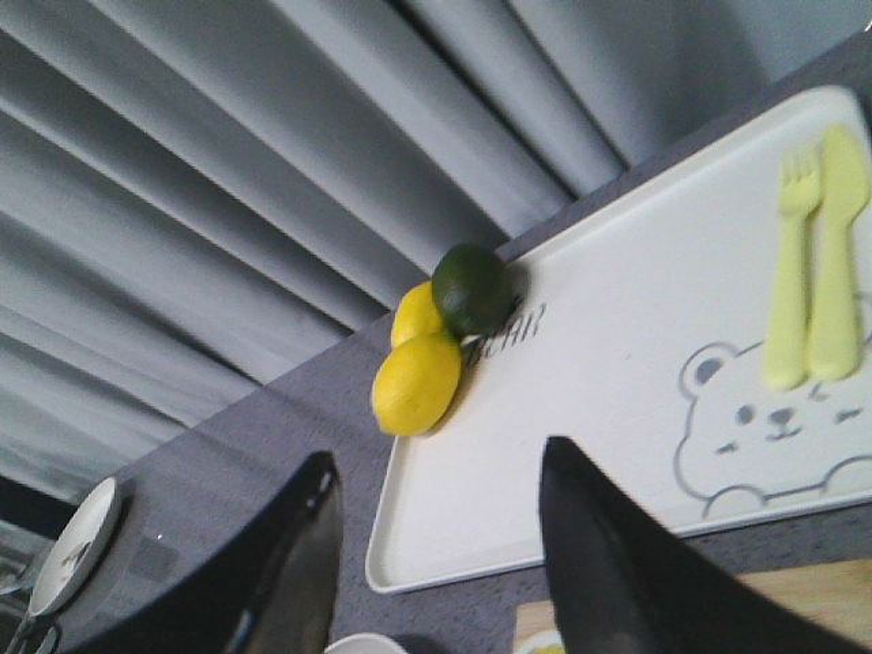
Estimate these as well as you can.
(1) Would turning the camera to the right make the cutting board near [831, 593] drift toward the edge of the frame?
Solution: No.
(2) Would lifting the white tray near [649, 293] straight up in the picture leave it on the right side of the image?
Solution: Yes.
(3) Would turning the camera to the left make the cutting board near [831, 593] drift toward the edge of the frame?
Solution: Yes.
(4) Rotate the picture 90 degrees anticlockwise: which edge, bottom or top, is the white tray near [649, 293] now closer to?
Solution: Top.
